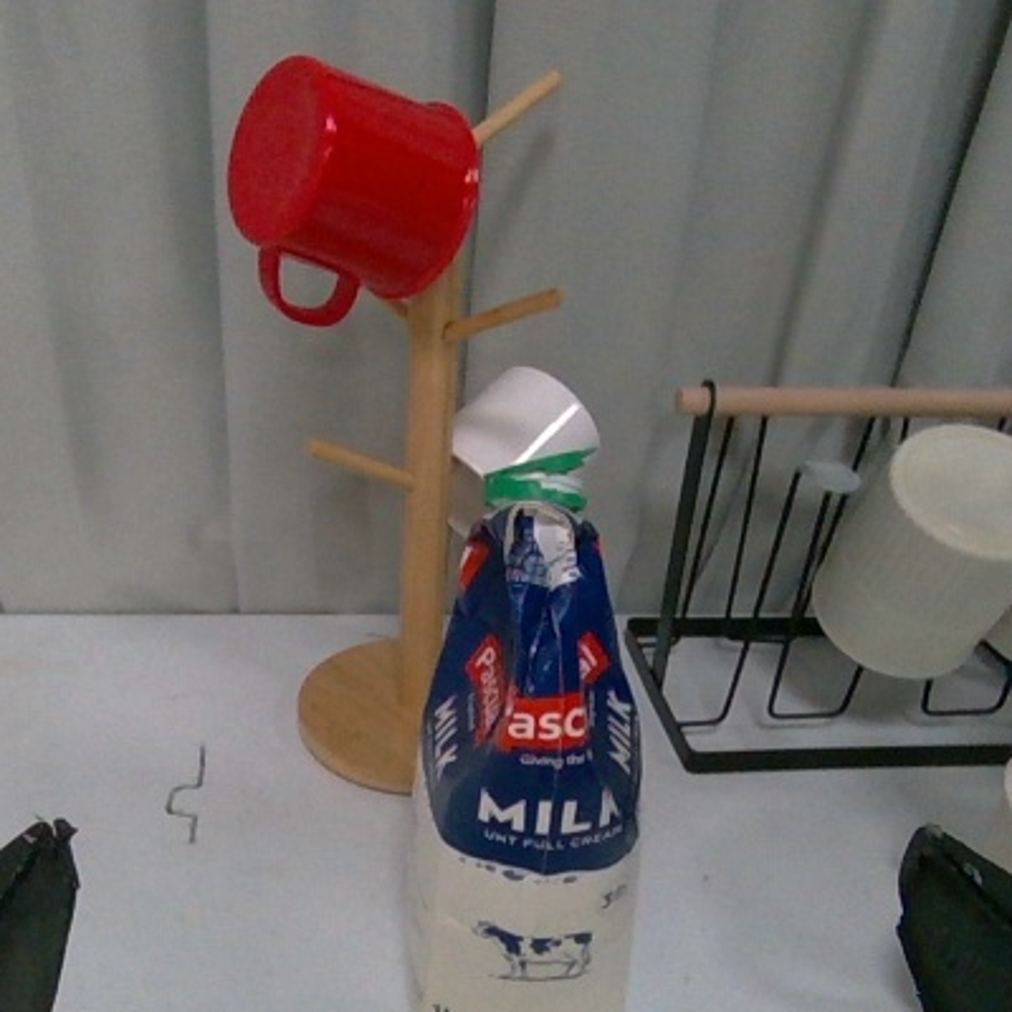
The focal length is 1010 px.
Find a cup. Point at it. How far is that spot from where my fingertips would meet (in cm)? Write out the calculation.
Where the fingertips would meet: at (465, 833), depth ≈ 10.2 cm
Cup: at (352, 175), depth ≈ 34.3 cm
Forward = object depth - fingertip depth = 34.3 - 10.2 = 24.1 cm
Right of the fingertips ≈ -1.7 cm
Down from the fingertips ≈ -17.3 cm
Straight-line distance = sqrt(forward^2 + right^2 + down^2) = sqrt(24.1^2 + (-1.7)^2 + (-17.3)^2) = 29.7 cm
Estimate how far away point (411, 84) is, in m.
0.444
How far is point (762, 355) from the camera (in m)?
0.538
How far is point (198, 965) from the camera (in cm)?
40.3
